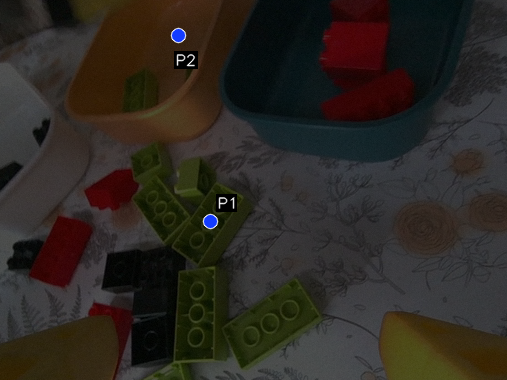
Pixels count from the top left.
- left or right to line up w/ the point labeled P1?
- Left
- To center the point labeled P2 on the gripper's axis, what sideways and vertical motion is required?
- 0.079 meters left and 0.070 meters up
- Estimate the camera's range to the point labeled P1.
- About 0.283 meters
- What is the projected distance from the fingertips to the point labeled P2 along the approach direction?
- About 0.412 meters
